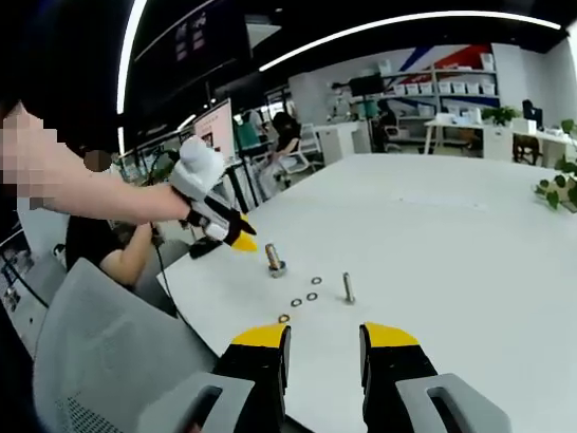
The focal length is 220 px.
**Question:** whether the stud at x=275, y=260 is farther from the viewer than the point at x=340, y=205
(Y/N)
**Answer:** N

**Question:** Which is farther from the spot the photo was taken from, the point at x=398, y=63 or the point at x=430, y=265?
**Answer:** the point at x=398, y=63

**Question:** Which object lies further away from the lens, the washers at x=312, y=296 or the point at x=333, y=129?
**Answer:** the point at x=333, y=129

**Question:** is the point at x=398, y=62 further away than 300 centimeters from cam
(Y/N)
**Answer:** Y

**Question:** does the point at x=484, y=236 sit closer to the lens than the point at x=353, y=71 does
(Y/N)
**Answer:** Y

